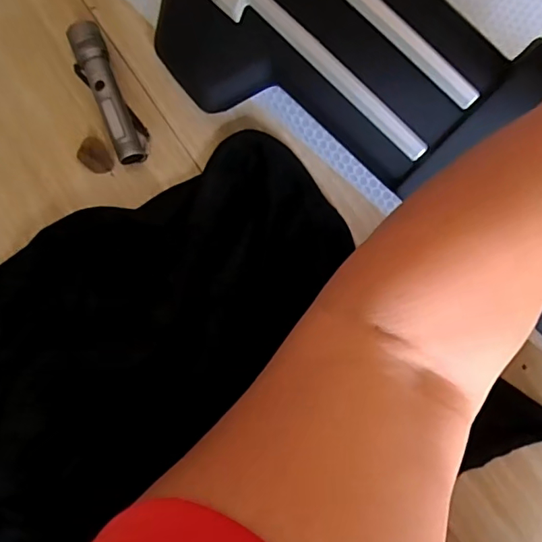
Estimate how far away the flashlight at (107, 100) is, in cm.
55.7
